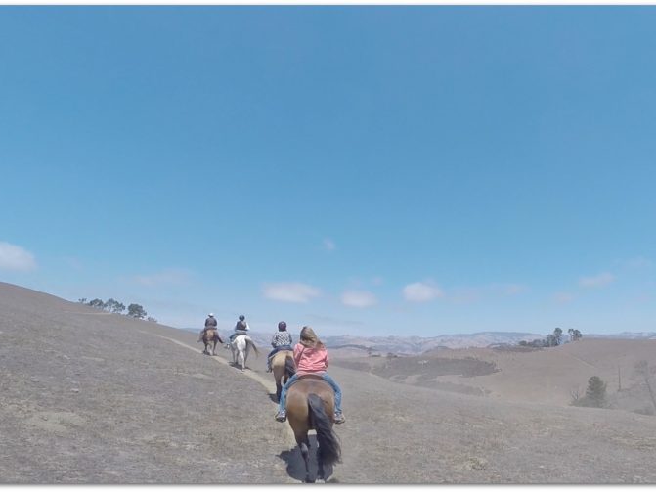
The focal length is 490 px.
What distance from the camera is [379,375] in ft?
202

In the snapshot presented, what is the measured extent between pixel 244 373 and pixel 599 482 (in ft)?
41.9

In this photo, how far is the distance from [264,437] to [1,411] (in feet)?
15.2

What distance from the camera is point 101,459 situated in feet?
24.6

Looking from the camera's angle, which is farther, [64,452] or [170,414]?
[170,414]

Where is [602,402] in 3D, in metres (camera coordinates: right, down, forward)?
(17.17, 9.77, 28.99)

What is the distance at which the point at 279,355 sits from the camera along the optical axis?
12533 millimetres

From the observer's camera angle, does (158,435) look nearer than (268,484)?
No

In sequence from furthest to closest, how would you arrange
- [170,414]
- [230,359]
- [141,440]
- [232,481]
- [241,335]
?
[230,359], [241,335], [170,414], [141,440], [232,481]

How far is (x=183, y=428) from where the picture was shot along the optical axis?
31.6 feet

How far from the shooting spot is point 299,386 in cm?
780

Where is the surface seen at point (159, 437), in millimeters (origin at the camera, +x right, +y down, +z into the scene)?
(-2914, 3363, 8921)

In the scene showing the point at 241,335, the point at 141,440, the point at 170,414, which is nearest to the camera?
the point at 141,440

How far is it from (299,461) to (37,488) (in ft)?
12.6

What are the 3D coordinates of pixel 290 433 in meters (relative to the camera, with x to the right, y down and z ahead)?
(-0.73, 3.86, 10.18)

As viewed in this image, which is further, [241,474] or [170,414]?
[170,414]

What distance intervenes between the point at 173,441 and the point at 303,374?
2.66 metres

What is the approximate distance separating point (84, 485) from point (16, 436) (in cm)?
228

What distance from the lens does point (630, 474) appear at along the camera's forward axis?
26.0 ft

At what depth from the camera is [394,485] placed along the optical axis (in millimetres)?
7245

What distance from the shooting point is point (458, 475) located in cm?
783

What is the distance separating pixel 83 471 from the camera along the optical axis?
6.92 metres

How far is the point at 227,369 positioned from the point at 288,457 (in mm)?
10249
